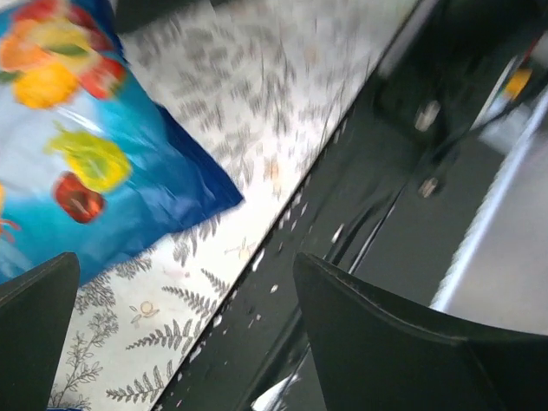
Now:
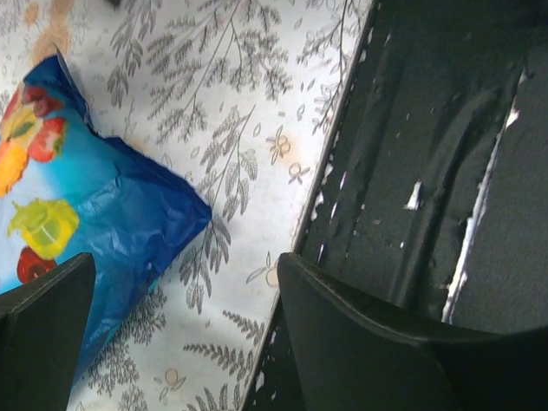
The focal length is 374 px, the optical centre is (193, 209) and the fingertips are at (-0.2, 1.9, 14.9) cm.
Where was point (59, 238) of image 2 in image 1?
[108, 176]
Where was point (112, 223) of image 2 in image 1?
[160, 181]
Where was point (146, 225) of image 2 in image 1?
[188, 193]
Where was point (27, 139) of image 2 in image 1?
[76, 64]
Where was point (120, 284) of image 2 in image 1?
[151, 231]
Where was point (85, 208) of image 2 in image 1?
[136, 159]
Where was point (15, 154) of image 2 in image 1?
[57, 72]
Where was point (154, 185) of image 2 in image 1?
[194, 162]
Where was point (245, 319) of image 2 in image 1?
[217, 278]
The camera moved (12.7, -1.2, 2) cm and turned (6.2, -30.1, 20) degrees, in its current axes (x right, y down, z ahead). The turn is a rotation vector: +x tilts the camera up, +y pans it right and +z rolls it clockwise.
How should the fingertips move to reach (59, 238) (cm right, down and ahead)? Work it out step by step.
In image 1: (108, 176)
Lens distortion: small
Corrected for the turn = (108, 176) rotated by (-6.2, 30.1, -20) degrees = (306, 213)
Disparity in x = 306 - 59 = 247 px
Pixels from centre = 306 - 193 = 113 px
Depth = (focal length * move right - pixels from centre * move ahead) / disparity = (374 * 12.7 - 113 * 2) / 247 = (4749.8 - 226) / 247 = 4523.8 / 247 = 18.3 cm
Right of the camera = (x - centre x) * depth / focal length = (59 - 193) * 18.3 / 374 = -6.6 cm
Down from the camera = (y - centre y) * depth / focal length = (238 - 209) * 18.3 / 374 = 1.4 cm
Offset = (right, down, depth) - fingertips = (-6.6, 1.4, 18.3) - (-0.2, 1.9, 14.9) = (-6.4, -0.5, 3.4) cm
Between the fingers? no
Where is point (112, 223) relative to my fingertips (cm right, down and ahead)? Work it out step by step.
In image 1: (160, 181)
Lens distortion: small
Corrected for the turn = (160, 181) rotated by (-6.2, 30.1, -20) degrees = (362, 198)
Disparity in x = 362 - 112 = 250 px
Pixels from centre = 362 - 193 = 169 px
Depth = (focal length * move right - pixels from centre * move ahead) / disparity = (374 * 12.7 - 169 * 2) / 250 = (4749.8 - 338) / 250 = 4411.8 / 250 = 17.6 cm
Right of the camera = (x - centre x) * depth / focal length = (112 - 193) * 17.6 / 374 = -3.8 cm
Down from the camera = (y - centre y) * depth / focal length = (223 - 209) * 17.6 / 374 = 0.7 cm
Offset = (right, down, depth) - fingertips = (-3.8, 0.7, 17.6) - (-0.2, 1.9, 14.9) = (-3.6, -1.2, 2.7) cm
Between the fingers? no
